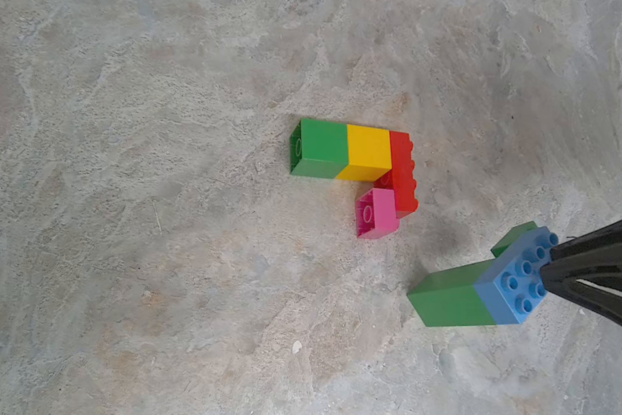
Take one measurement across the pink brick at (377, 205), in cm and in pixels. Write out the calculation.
Physical size ≈ 3.7 cm
Endpoints: (376, 187), (379, 237)
Apparent size = √((379 - 376)² + (237 - 187)²) = 50 px
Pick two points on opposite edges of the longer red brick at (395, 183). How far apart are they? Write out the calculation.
Physical size ≈ 6.6 cm
Endpoints: (390, 132), (399, 217)
Apparent size = √((399 - 390)² + (217 - 132)²) = 85 px
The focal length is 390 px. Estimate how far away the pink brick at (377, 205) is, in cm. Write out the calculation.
Depth = focal length · physical size / apparent size = 390 · 3.7 / 50 = 28.9 cm
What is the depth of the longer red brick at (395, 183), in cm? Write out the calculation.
Depth = focal length · physical size / apparent size = 390 · 6.6 / 85 = 30.3 cm
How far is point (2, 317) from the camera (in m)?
0.234
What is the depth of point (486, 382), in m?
0.331
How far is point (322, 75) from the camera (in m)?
0.336
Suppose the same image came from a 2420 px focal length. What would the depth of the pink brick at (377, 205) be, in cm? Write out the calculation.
Depth = focal length · physical size / apparent size = 2420 · 3.7 / 50 = 179.1 cm
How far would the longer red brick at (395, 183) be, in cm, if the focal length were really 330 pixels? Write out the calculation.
Depth = focal length · physical size / apparent size = 330 · 6.6 / 85 = 25.6 cm
